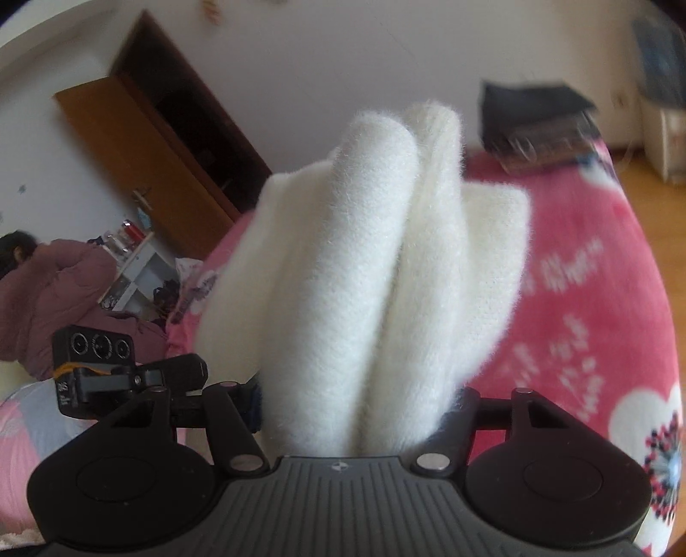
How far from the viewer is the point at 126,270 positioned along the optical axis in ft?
5.497

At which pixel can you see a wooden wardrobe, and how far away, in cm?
(154, 142), 188.3 cm

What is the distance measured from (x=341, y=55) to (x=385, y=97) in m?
0.330

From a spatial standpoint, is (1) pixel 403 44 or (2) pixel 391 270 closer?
(2) pixel 391 270

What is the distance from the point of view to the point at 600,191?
1.510 feet

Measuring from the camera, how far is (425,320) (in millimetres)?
79

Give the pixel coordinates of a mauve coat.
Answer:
(47, 291)

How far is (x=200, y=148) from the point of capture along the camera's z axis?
94.46 inches

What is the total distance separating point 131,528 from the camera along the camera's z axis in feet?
0.112

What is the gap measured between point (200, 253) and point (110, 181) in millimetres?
931

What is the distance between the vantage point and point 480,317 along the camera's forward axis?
89 millimetres

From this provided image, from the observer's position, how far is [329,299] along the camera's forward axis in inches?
3.19

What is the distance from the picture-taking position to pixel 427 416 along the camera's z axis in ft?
0.236

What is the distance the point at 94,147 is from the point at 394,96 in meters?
2.007

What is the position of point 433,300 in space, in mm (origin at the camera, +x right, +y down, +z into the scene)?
(24, 1, 79)

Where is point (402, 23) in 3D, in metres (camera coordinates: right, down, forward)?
(0.287, -1.247, 1.055)

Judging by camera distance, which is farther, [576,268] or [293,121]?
[293,121]

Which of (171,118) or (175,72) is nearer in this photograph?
(175,72)
